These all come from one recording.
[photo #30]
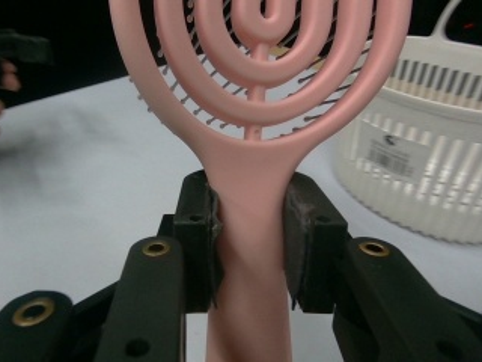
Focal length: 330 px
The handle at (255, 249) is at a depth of 8.5 cm.
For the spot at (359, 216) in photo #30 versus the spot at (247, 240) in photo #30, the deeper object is the spot at (359, 216) in photo #30.
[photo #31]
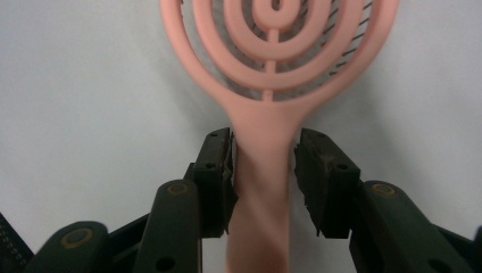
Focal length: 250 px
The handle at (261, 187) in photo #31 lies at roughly 8.0 cm from the camera.
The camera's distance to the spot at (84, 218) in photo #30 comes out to 27.1 cm.
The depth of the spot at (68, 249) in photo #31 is 5.0 cm.
